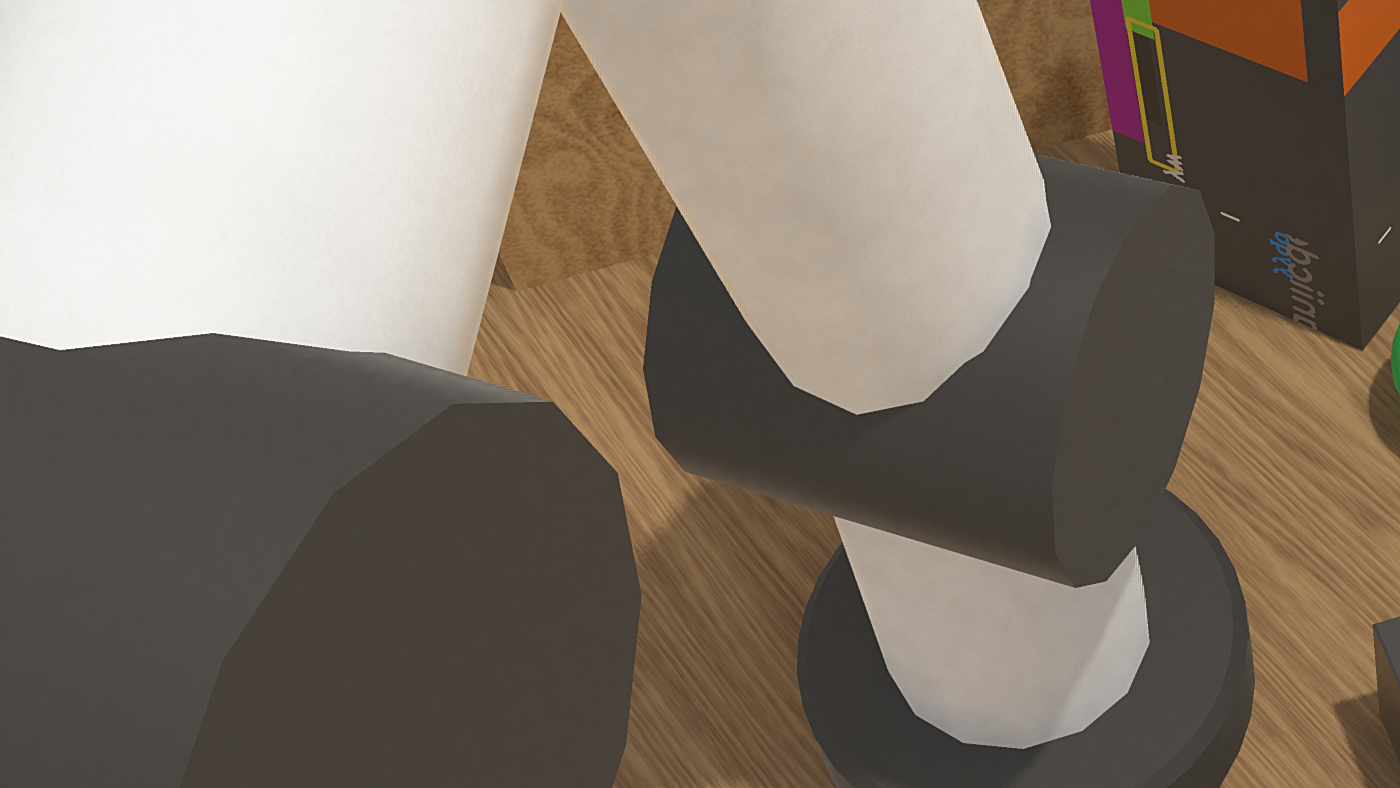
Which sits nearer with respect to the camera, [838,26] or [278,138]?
[278,138]

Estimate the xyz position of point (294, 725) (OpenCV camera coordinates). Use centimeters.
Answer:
(-4.7, 3.8, 30.8)

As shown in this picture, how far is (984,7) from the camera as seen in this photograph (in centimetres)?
91.3

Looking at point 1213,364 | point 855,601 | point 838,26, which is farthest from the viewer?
point 1213,364

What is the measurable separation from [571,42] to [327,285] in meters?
0.561

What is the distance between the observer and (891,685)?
810mm

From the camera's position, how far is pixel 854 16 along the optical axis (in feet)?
1.724

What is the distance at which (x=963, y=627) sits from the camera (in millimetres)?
737

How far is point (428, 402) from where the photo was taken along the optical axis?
32.1cm

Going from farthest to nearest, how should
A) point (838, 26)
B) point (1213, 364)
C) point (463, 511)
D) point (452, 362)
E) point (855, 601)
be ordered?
point (1213, 364), point (855, 601), point (838, 26), point (452, 362), point (463, 511)

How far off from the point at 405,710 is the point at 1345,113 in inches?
20.95

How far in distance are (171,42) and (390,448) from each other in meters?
0.070

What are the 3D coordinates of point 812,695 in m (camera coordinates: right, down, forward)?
(0.034, 0.092, 0.815)

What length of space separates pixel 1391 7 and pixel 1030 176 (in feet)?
0.716

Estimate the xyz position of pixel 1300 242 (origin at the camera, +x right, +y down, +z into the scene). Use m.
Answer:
(0.193, -0.049, 0.860)

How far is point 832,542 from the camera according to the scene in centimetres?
89.0

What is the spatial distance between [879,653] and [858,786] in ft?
0.145

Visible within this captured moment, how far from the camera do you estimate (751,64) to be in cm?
52.4

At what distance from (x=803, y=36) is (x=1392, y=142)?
1.197 feet

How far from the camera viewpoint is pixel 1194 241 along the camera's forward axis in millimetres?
682

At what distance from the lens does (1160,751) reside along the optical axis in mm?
775

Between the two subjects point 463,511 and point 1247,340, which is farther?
point 1247,340
